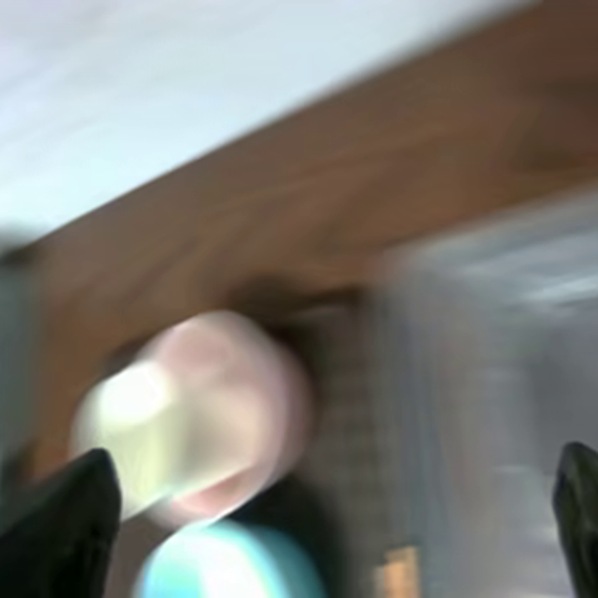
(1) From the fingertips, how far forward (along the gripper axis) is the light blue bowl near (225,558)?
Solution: 14.8 cm or so.
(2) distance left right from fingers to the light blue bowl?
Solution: 5.9 cm left, more or less.
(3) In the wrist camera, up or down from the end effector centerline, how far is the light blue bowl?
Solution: Roughly 19.7 cm down.
